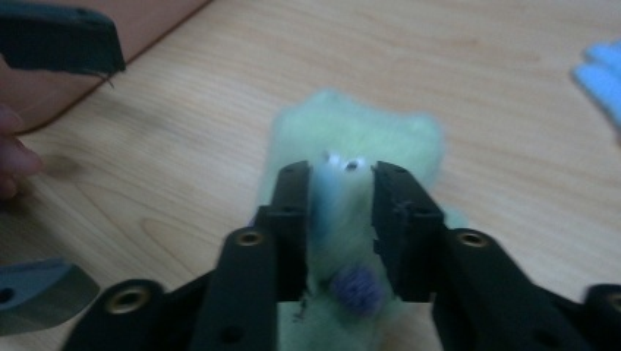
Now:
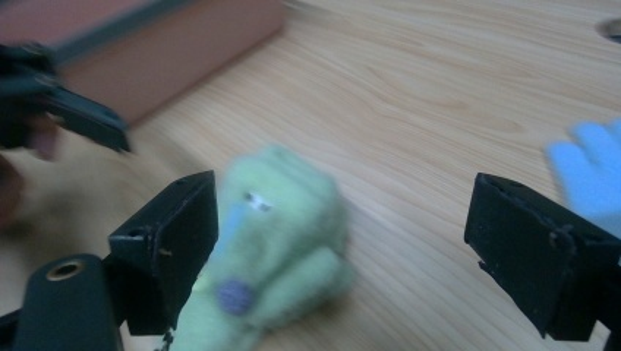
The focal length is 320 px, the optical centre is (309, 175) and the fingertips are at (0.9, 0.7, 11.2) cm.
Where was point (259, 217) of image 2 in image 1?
[353, 178]
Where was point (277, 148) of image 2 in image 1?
[331, 92]
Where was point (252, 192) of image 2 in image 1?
[330, 147]
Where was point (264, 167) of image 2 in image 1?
[331, 114]
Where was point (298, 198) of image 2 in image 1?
[399, 145]
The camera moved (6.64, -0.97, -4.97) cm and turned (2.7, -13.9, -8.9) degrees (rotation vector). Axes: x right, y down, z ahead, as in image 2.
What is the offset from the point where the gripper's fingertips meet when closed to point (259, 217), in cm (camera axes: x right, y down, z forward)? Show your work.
In image 1: (353, 178)
Lens distortion: small
Without the rotation = (353, 178) rotated by (-2.7, 13.9, 8.9) degrees = (434, 207)
Parallax in x = 434 − 259 = 175 px
Pixels from centre = 434 − 309 = 125 px
Depth = (focal length × move right − pixels from centre × move ahead) ÷ parallax = (320 × 6.64 − 125 × (-4.97)) ÷ 175 = (2124.8 − (-621.25)) ÷ 175 = 2746.05 ÷ 175 = 15.7 cm
Right of the camera = (x − centre x) × depth ÷ focal length = (259 − 309) × 15.7 ÷ 320 = -2.5 cm
Down from the camera = (y − centre y) × depth ÷ focal length = (217 − 175) × 15.7 ÷ 320 = 2.1 cm
Offset = (right, down, depth) − fingertips = (-2.5, 2.1, 15.7) − (0.9, 0.7, 11.2) = (-3.4, 1.4, 4.5) cm
Would the fingertips close on that exact spot? no
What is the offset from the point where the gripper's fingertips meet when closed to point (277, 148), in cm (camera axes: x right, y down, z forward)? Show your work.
In image 1: (331, 92)
Lens distortion: small
Without the rotation = (331, 92) rotated by (-2.7, 13.9, 8.9) degrees = (423, 115)
Parallax in x = 423 − 277 = 146 px
Pixels from centre = 423 − 309 = 114 px
Depth = (focal length × move right − pixels from centre × move ahead) ÷ parallax = (320 × 6.64 − 114 × (-4.97)) ÷ 146 = (2124.8 − (-566.58)) ÷ 146 = 2691.38 ÷ 146 = 18.4 cm
Right of the camera = (x − centre x) × depth ÷ focal length = (277 − 309) × 18.4 ÷ 320 = -1.8 cm
Down from the camera = (y − centre y) × depth ÷ focal length = (148 − 175) × 18.4 ÷ 320 = -1.6 cm
Offset = (right, down, depth) − fingertips = (-1.8, -1.6, 18.4) − (0.9, 0.7, 11.2) = (-2.7, -2.3, 7.2) cm
Would the fingertips close on that exact spot? no
